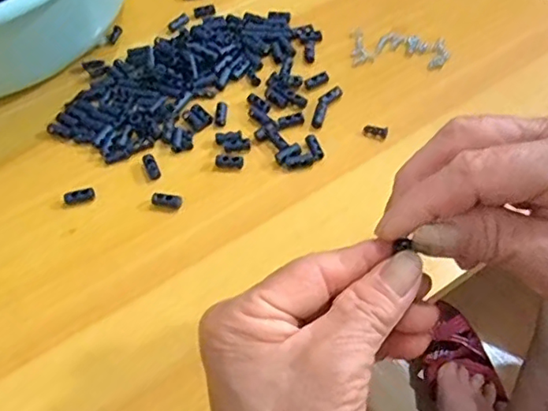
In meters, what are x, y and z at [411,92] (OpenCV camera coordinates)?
(0.101, -0.083, 0.404)

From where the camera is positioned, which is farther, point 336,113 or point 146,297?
point 336,113

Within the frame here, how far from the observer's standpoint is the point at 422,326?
0.737 feet

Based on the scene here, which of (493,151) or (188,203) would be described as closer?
(493,151)

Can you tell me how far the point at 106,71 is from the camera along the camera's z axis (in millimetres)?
440

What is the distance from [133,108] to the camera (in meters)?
0.41

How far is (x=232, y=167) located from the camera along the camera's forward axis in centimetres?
37.9

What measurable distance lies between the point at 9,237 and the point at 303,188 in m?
0.19

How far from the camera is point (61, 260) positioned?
0.35 m

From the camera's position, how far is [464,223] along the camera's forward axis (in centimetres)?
21.4

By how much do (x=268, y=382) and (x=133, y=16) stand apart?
14.81 inches

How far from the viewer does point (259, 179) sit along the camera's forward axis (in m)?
0.37

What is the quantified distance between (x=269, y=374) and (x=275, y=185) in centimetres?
18.4

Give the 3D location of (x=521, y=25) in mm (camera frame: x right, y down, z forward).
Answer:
(201, -146, 441)

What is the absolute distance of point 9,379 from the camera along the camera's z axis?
0.31 meters

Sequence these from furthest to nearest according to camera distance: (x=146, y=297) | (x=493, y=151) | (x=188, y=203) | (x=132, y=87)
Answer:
(x=132, y=87) > (x=188, y=203) > (x=146, y=297) > (x=493, y=151)

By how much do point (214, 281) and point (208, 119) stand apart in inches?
5.05

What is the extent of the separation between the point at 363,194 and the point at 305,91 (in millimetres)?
96

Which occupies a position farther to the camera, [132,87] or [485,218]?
[132,87]

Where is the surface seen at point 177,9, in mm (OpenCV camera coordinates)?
(-81, -165, 479)

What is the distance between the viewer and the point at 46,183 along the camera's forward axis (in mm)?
391

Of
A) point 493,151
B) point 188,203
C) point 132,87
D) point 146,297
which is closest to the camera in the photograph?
point 493,151
